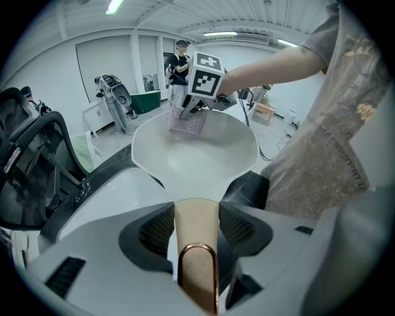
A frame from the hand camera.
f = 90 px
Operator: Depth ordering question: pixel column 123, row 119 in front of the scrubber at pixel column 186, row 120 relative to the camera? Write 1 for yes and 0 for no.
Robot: 0
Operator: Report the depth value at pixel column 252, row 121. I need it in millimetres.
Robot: 2272 millimetres
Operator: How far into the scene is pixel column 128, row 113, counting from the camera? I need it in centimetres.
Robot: 230.9 centimetres
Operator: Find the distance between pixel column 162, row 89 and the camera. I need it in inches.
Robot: 121.3 inches
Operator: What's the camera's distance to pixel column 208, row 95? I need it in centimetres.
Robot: 18.5 centimetres
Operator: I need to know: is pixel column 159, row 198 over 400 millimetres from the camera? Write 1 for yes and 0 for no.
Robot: 0
